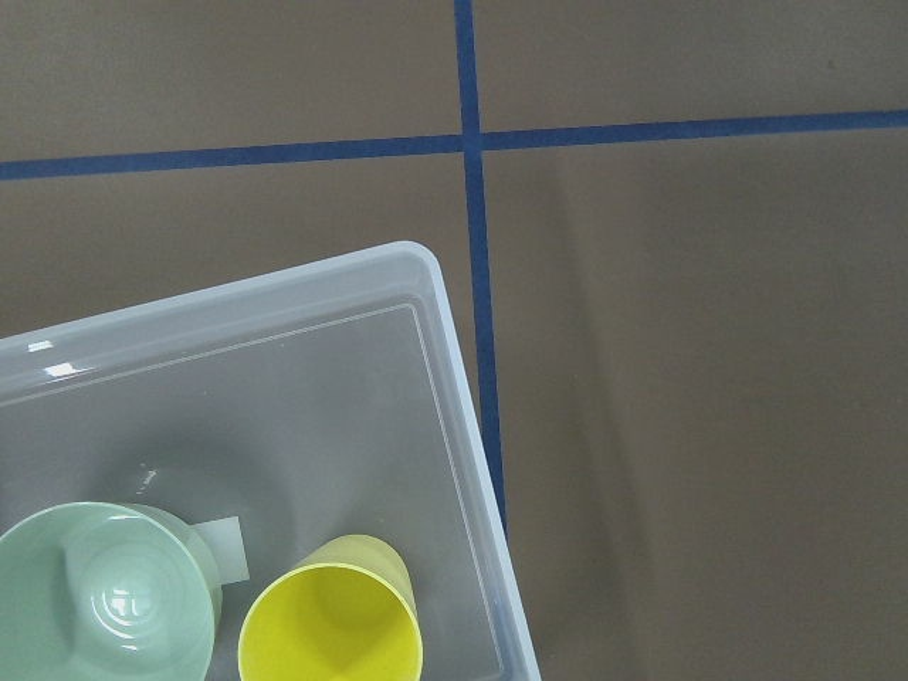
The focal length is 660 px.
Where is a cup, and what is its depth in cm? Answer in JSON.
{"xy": [329, 624], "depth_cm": 35.0}
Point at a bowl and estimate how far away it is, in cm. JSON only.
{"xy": [105, 595], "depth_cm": 34.8}
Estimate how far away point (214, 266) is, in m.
0.359
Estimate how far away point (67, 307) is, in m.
0.357
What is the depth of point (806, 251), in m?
0.367
